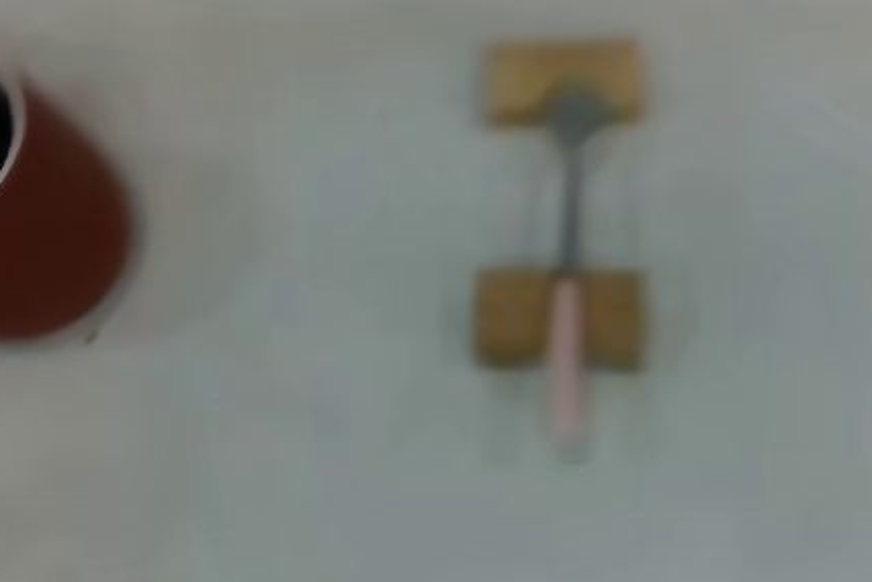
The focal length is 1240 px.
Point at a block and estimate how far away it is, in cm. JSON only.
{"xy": [525, 72], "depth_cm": 51.6}
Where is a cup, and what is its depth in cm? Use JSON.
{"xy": [19, 269], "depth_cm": 44.8}
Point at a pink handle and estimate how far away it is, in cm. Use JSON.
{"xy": [565, 310], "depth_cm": 44.4}
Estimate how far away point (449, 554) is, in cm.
45.8
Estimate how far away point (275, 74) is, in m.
0.535
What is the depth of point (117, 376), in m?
0.497
